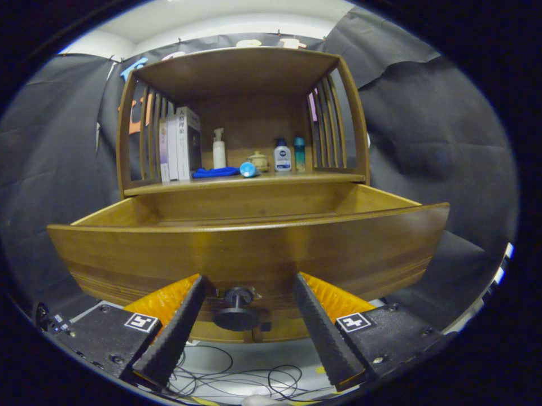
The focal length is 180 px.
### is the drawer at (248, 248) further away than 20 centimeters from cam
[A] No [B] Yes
[A] No

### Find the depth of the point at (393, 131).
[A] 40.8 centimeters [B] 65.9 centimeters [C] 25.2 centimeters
[B] 65.9 centimeters

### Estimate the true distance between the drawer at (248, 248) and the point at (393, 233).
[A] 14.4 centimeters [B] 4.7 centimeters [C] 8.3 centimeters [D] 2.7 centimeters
[A] 14.4 centimeters

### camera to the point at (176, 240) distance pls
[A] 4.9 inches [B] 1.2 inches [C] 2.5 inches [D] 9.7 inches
[A] 4.9 inches

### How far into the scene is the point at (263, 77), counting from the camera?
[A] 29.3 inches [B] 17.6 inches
[B] 17.6 inches

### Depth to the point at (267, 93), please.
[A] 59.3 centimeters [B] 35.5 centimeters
[A] 59.3 centimeters

